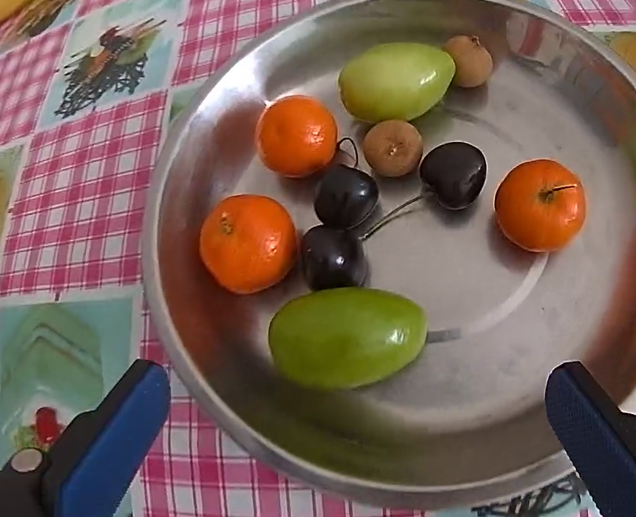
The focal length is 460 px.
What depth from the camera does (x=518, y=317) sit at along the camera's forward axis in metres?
0.171

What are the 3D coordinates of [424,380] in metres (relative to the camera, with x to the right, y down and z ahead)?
(0.042, 0.049, 0.172)

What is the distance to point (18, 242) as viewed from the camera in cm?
24.9

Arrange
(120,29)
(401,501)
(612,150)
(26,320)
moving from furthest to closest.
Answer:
(120,29), (26,320), (612,150), (401,501)

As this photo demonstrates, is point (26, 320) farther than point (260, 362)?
Yes

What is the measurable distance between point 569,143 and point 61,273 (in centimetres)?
27.8

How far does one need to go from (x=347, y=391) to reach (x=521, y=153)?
0.438ft

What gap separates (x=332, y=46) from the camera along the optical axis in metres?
0.221

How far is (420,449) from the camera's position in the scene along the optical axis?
15.4cm

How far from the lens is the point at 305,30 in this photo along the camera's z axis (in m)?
0.213

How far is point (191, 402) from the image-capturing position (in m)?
0.190

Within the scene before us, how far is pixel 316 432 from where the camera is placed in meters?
0.161

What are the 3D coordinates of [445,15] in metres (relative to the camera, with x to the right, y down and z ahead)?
(0.065, -0.126, 0.206)

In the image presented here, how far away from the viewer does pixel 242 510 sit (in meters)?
0.168

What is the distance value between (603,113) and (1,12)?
58.2 centimetres

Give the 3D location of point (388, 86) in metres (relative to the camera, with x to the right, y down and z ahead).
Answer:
(0.030, -0.075, 0.188)

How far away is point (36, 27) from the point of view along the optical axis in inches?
13.51

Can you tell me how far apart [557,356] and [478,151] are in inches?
3.57

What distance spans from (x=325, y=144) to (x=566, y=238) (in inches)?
4.27

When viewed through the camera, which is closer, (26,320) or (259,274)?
(259,274)

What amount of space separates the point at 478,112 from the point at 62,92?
29.4 centimetres

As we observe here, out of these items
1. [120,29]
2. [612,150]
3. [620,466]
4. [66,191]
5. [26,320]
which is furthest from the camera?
[120,29]

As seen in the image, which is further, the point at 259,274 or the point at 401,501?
the point at 259,274
